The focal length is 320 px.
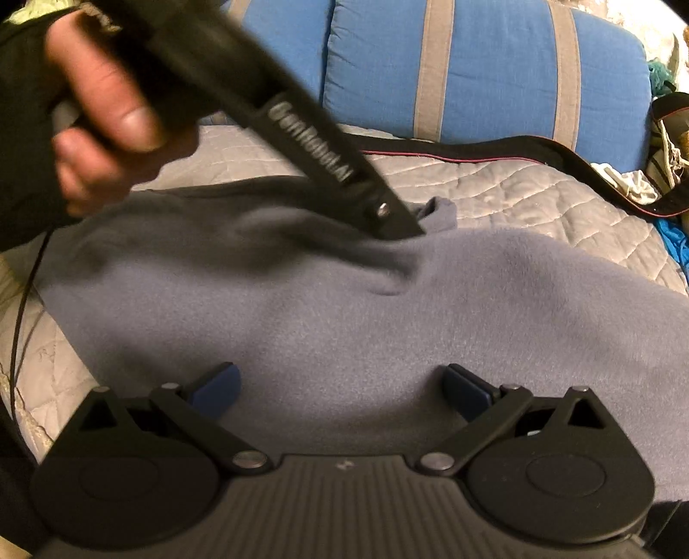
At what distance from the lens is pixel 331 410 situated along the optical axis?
0.120 meters

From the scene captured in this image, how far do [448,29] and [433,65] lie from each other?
0.247 ft

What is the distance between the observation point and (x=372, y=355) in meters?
0.133

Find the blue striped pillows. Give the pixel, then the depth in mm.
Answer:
(495,73), 353 mm

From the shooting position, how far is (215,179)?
32.9cm

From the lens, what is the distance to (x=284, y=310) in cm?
14.7

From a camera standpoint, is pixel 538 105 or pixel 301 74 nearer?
pixel 538 105

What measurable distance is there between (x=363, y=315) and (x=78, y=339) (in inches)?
6.79

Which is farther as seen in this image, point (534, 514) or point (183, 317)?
point (183, 317)

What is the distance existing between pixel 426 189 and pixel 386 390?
10.54 inches

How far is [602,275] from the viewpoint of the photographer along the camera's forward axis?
0.455 ft

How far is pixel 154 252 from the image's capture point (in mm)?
188

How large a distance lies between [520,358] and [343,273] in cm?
9.5

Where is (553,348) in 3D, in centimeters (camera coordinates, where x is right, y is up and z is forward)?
(9.8, -2.7, 12.3)

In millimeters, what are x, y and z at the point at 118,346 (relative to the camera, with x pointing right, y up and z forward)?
(-115, -29, 134)

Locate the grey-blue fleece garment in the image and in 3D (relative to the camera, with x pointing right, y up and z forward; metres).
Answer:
(388, 336), at (0.020, -0.020, 0.138)

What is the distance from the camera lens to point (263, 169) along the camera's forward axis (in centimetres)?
35.4

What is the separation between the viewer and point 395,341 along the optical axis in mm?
136

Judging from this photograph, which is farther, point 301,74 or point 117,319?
point 301,74
